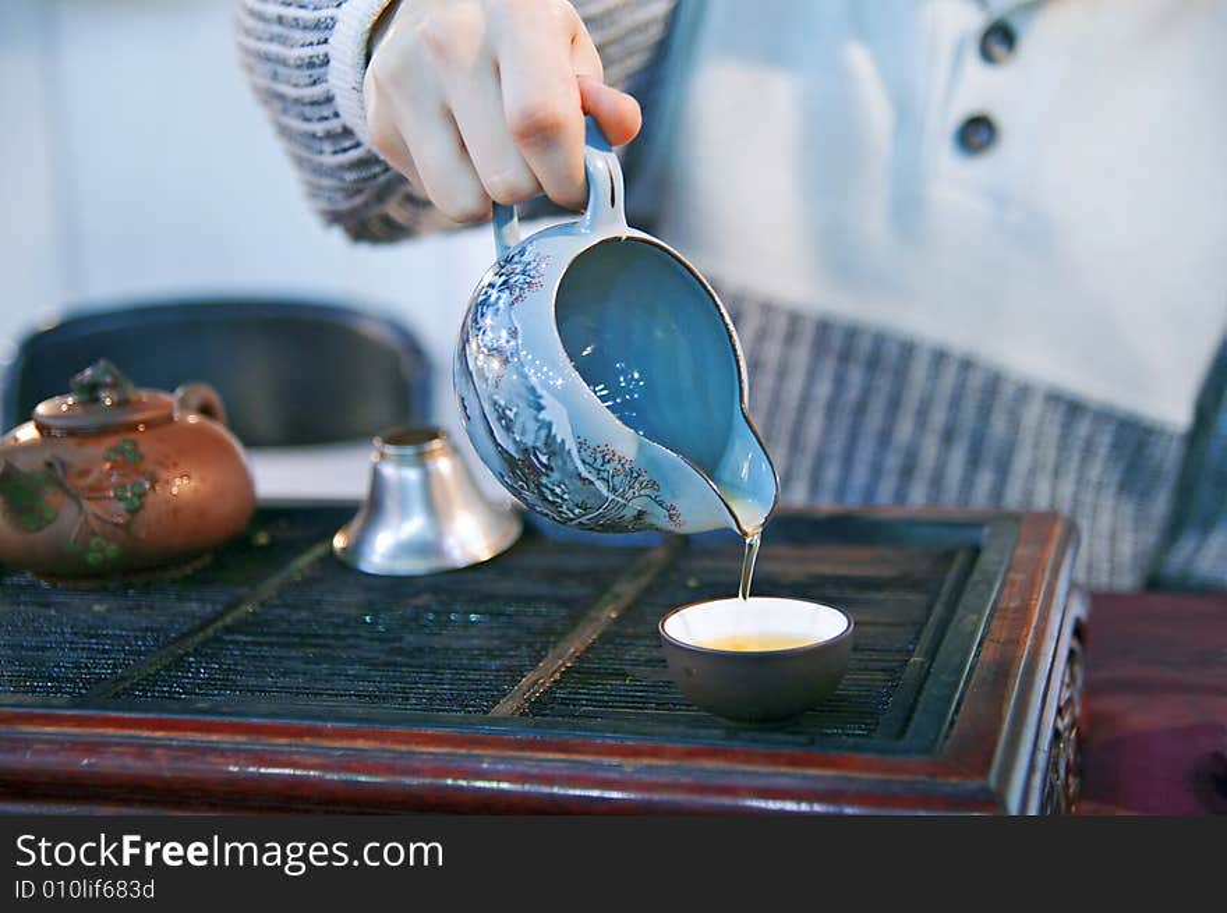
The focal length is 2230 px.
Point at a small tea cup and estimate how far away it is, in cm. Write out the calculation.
Pixel: (756, 655)
Edges: (665, 654), (848, 657)
Apparent size = sqrt((848 - 665)^2 + (657 - 654)^2) = 183 px
Actual size: about 5.8 cm
Distance = focal length * actual size / apparent size = 2230 * 5.8 / 183 = 70.7 cm
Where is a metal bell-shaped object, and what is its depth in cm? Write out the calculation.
Pixel: (423, 510)
Edges: (360, 509), (519, 515)
Apparent size = sqrt((519 - 360)^2 + (515 - 509)^2) = 159 px
Actual size: about 6.6 cm
Distance = focal length * actual size / apparent size = 2230 * 6.6 / 159 = 92.6 cm
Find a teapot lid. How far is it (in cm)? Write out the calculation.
Pixel: (102, 404)
Edges: (34, 410), (172, 397)
Apparent size = sqrt((172 - 34)^2 + (410 - 397)^2) = 139 px
Actual size: about 5.6 cm
Distance = focal length * actual size / apparent size = 2230 * 5.6 / 139 = 89.8 cm
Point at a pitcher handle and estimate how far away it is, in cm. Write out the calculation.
Pixel: (598, 195)
Edges: (497, 247), (621, 169)
Apparent size = sqrt((621 - 497)^2 + (247 - 169)^2) = 146 px
Actual size: about 5.0 cm
Distance = focal length * actual size / apparent size = 2230 * 5.0 / 146 = 76.4 cm
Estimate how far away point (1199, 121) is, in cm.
100.3
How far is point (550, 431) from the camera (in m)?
0.74
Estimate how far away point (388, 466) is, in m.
0.92
